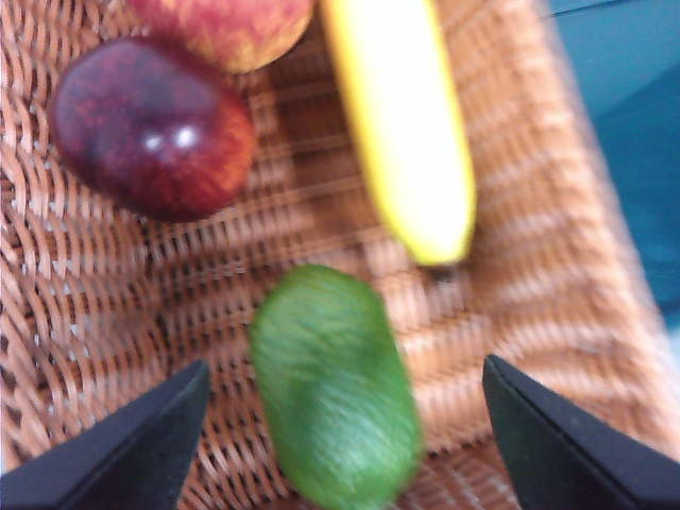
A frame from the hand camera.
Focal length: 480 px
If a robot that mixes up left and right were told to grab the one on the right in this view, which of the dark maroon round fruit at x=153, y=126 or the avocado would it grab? the dark maroon round fruit
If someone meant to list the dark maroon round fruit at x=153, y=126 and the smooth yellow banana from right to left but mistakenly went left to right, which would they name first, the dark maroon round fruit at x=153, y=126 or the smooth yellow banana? the dark maroon round fruit
